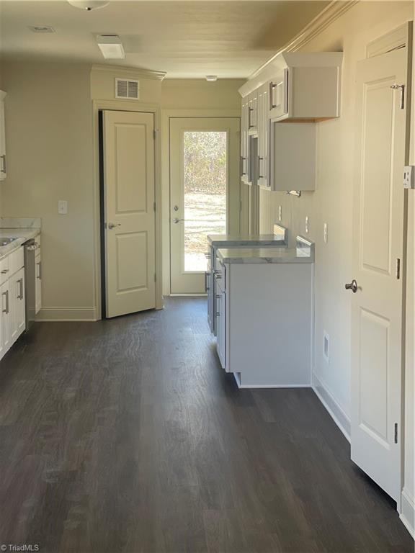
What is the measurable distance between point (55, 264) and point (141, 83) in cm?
201

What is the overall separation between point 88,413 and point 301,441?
1.32m

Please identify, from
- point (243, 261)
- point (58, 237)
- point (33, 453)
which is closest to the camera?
point (33, 453)

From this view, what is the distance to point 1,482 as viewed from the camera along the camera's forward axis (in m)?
3.42

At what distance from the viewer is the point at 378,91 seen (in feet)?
10.4

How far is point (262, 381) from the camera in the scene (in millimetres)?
4953

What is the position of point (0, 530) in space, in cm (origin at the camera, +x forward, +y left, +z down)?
(296, 84, 103)

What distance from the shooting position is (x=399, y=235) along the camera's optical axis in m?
3.00

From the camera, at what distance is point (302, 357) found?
4930 millimetres

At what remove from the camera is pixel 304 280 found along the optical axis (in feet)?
16.0

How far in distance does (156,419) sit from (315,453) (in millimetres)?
1022

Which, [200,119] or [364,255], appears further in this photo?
[200,119]

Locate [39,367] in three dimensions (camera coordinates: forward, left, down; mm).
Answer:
(5469, 1268, 687)

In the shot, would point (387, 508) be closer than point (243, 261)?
Yes

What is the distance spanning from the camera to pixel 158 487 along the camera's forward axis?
3369 millimetres

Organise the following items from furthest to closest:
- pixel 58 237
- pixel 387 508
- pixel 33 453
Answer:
pixel 58 237 → pixel 33 453 → pixel 387 508

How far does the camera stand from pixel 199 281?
28.5 ft

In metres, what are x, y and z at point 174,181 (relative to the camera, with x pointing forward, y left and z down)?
(8.50, 0.38, -1.11)

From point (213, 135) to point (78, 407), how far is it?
15.6 ft

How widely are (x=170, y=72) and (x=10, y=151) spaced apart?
1847mm

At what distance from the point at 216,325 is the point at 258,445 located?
184 cm

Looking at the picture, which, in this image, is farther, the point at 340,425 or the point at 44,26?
the point at 44,26

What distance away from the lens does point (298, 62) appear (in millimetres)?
4270
